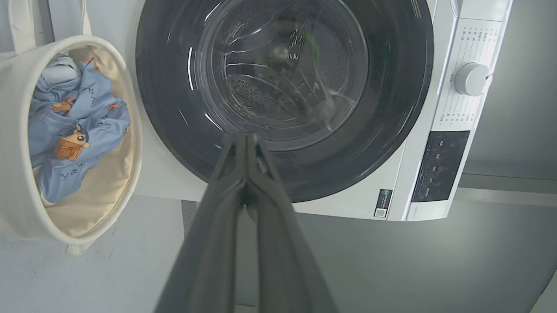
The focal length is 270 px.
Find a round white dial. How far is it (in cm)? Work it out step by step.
Location: (472, 78)
Endpoints: (464, 94), (477, 63)
Span in pixels = √((477 - 464)² + (94 - 63)²) = 34 px
Physical span ≈ 5.5 cm
Distance = focal length · physical span / span in pixels = 270 · 5.5 / 34 = 43.7 cm
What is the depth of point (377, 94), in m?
0.457
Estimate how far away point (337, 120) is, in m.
0.502
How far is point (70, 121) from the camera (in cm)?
39.3
